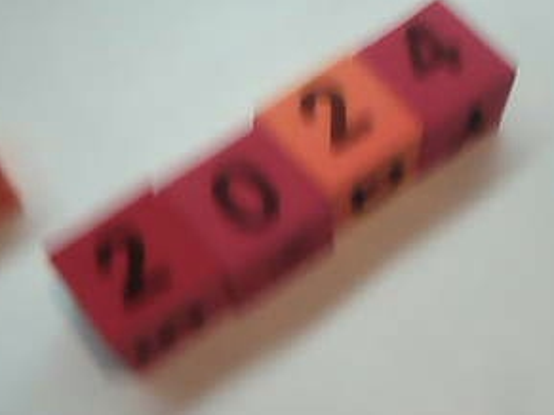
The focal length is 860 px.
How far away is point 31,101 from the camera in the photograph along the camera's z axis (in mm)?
422

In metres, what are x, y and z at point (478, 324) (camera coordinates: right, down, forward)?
(0.084, 0.049, 0.362)

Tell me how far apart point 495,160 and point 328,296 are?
0.101 metres

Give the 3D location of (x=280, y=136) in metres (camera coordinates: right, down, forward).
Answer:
(0.002, -0.029, 0.348)

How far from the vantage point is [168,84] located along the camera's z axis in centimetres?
42.1

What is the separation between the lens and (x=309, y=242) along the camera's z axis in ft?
1.161

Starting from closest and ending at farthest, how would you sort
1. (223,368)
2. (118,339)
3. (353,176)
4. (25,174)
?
(118,339), (353,176), (223,368), (25,174)

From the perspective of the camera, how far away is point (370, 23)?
428mm

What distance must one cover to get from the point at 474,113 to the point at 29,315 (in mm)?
209

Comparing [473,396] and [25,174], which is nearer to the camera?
[473,396]

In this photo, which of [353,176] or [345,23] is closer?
[353,176]

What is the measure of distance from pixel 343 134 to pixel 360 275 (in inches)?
2.58

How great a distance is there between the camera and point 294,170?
1.120 feet

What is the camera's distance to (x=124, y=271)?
32.8cm

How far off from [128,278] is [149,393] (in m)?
0.059

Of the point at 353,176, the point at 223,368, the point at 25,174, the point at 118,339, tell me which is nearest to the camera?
the point at 118,339

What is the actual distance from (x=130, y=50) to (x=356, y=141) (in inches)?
5.74

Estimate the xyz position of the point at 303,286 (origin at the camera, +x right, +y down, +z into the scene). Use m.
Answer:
(0.012, 0.034, 0.374)

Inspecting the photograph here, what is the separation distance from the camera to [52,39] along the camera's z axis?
436 millimetres

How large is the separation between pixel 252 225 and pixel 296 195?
0.069ft

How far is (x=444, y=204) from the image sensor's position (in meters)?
0.386

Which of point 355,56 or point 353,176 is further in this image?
point 355,56

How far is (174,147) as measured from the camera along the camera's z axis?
0.407 m
